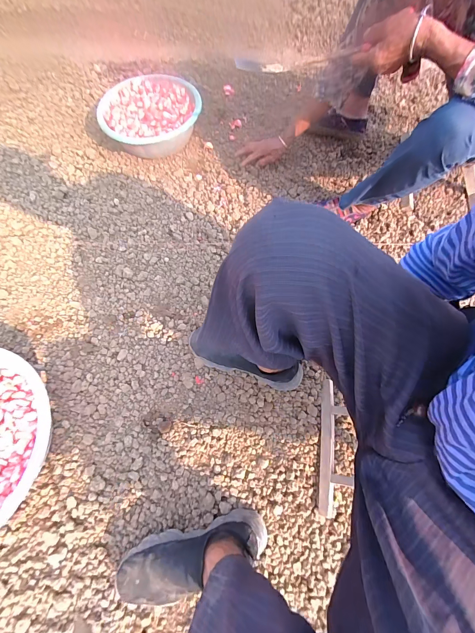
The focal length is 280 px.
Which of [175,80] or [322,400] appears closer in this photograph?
[322,400]

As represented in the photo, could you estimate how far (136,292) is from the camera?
77.2cm

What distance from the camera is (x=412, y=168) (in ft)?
1.84

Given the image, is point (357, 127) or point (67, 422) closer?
point (67, 422)

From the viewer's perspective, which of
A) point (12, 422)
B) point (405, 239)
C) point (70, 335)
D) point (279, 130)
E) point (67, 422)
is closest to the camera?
point (12, 422)

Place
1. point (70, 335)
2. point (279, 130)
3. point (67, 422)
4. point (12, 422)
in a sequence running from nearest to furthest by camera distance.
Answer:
point (12, 422) < point (67, 422) < point (70, 335) < point (279, 130)

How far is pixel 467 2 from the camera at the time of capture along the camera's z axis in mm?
485

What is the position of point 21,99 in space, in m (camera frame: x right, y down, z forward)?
(-0.812, -0.816, 1.060)

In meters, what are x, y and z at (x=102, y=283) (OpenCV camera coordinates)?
(-0.371, -0.089, 0.773)

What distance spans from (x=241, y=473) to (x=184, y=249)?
23.81 inches

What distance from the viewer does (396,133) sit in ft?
3.55

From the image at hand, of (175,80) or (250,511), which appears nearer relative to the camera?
(250,511)

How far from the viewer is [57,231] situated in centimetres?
83.3

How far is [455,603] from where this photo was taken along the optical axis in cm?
25.8

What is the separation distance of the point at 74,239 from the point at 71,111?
591 mm

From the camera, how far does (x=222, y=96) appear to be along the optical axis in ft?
3.62

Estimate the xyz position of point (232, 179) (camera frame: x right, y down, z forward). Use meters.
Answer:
(-0.017, -0.458, 0.942)

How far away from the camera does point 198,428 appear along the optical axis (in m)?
0.66

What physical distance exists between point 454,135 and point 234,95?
0.92 meters

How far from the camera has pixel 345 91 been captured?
0.79 m

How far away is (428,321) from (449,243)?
0.12 metres

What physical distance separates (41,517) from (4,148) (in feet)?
3.67

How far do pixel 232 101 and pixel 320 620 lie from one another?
1.54 meters
